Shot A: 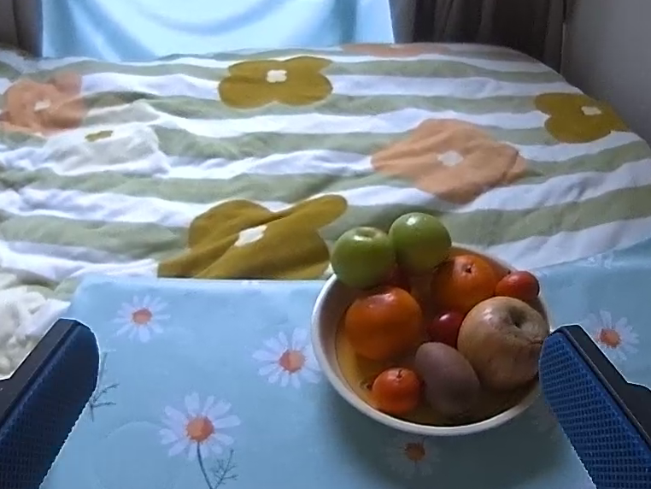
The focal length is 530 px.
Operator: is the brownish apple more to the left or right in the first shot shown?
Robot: Right.
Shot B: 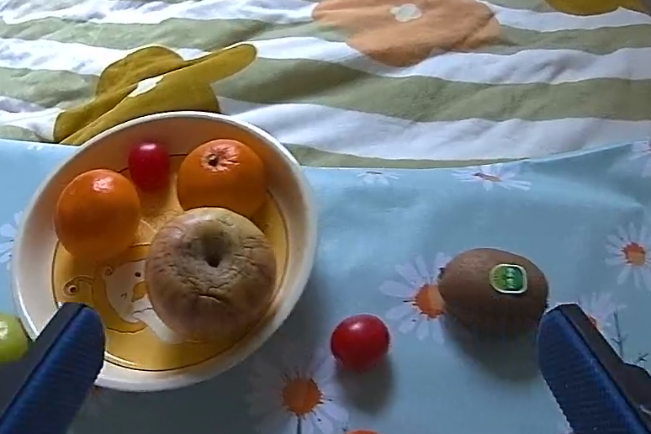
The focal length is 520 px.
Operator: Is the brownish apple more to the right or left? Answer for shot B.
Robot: Left.
